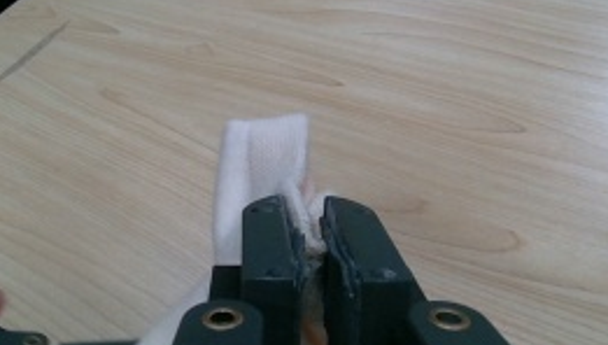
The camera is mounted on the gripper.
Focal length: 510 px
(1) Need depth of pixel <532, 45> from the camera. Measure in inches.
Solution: 11.5
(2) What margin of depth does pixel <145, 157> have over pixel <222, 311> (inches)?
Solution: 8.2
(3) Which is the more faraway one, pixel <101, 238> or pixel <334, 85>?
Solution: pixel <334, 85>
